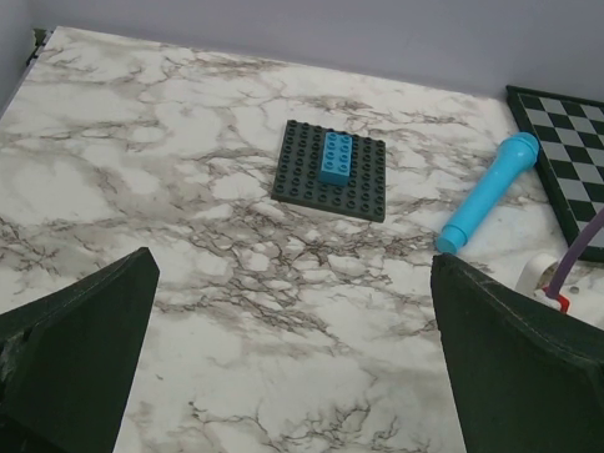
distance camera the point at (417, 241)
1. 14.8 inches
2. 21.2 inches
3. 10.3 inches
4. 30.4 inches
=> 2
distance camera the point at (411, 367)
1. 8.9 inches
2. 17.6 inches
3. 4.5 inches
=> 2
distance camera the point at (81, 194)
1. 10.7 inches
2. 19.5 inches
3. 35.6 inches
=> 2
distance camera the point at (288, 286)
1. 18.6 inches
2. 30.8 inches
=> 1
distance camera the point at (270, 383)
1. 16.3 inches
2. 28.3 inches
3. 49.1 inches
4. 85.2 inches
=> 1
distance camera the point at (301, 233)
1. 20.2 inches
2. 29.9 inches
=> 1
